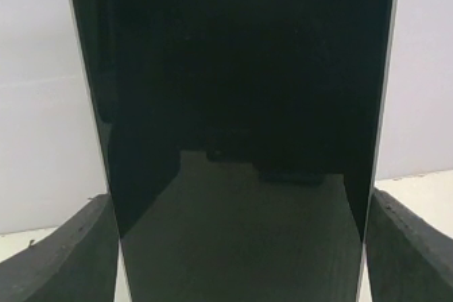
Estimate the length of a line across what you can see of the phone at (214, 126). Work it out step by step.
True span ~ 6.4 cm
Edge pixels: (97, 126), (379, 126)
Apparent span = 379 - 97 = 282 px
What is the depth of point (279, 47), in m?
0.109
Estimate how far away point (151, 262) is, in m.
0.146
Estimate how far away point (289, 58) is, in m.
0.110
